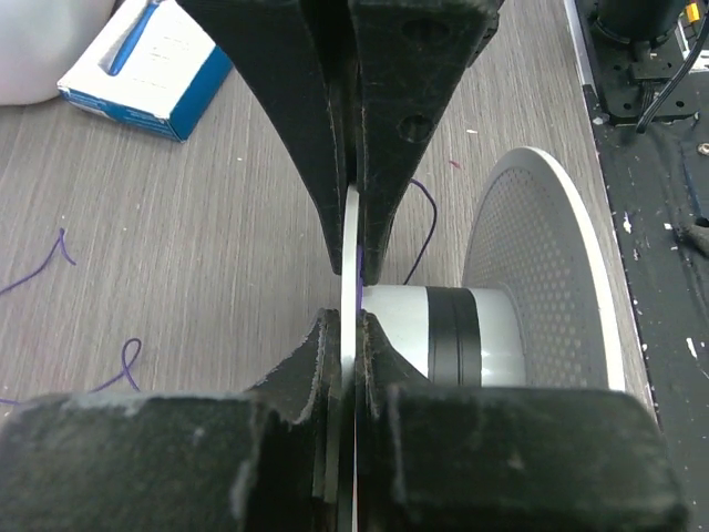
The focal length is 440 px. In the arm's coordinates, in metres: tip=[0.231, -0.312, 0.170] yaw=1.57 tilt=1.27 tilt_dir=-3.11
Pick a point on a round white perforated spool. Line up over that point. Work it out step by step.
Round white perforated spool: pixel (533, 248)
Spot straight below the gripper: (374, 383)
Offset right in the picture ~ 0.067 m
Offset up in the picture ~ 0.024 m
Picture right, in the arm's axes = (cos(yaw), sin(yaw)) = (cos(1.57), sin(1.57)) = (0.001, 1.000)
Picture up, in the arm's axes = (-sin(yaw), cos(yaw)) = (-1.000, 0.001)
Move = offset right * picture right + offset up * picture up = 0.067 * (0.001, 1.000) + 0.024 * (-1.000, 0.001) = (-0.024, 0.067) m
Goal = tip + move = (0.231, -0.312) + (-0.024, 0.067) = (0.207, -0.245) m
Length of the move = sqrt((-0.024)**2 + 0.067**2) = 0.071 m
Lined up to begin with (within 0.02 m)? 0.071 >= 0.02, so no
